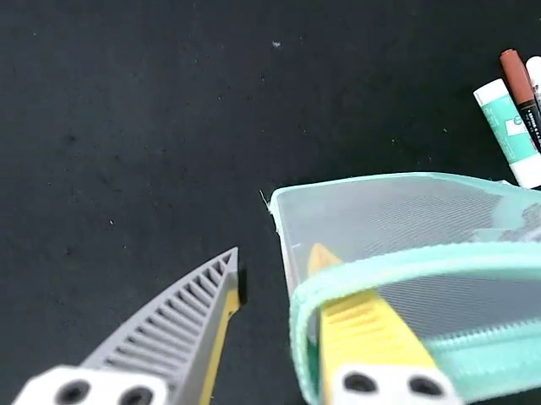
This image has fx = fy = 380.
Can you tell how far the surface at (174,347) is from the camera? In inches, please. Reply in plain English.
Answer:
The distance between the camera and the surface at (174,347) comes out to 3.6 inches.
Can you tell how far the surface at (177,336) is from the camera? In inches, please. Reply in plain English.
Answer:
The distance between the camera and the surface at (177,336) comes out to 3.7 inches.
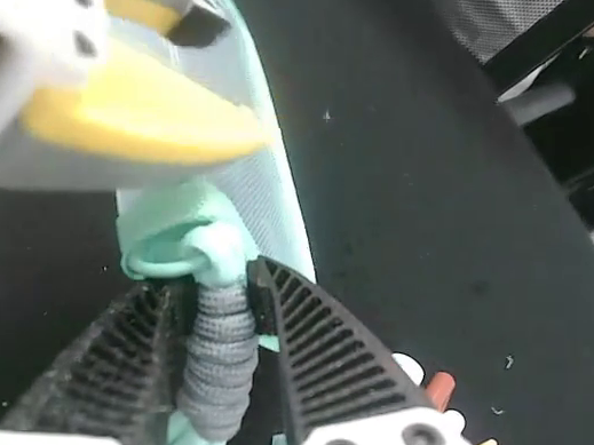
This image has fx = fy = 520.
Can you tell how far the surface at (149,411) is from the camera? In inches, please. Reply in plain English.
Answer:
The distance between the camera and the surface at (149,411) comes out to 3.4 inches.
Can you tell how far the surface at (172,144) is from the camera? In inches, please. Reply in plain English.
Answer:
The distance between the camera and the surface at (172,144) comes out to 3.9 inches.
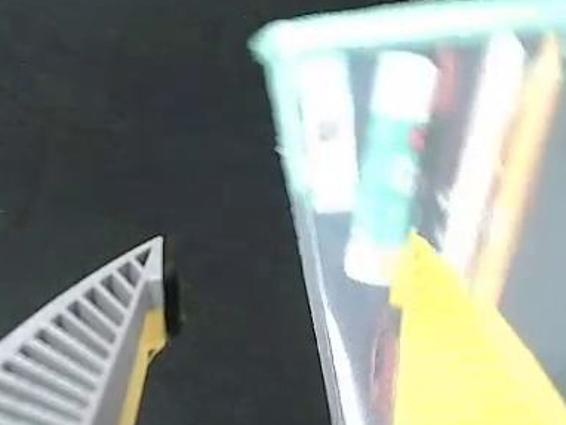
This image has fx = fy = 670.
Can you tell how far the surface at (304,9) is from the camera? In inches, please. Reply in plain English.
Answer:
The distance between the camera and the surface at (304,9) comes out to 9.8 inches.
Can you tell how far the surface at (45,302) is from the camera? In inches, please. Reply in plain English.
Answer:
The distance between the camera and the surface at (45,302) comes out to 9.5 inches.
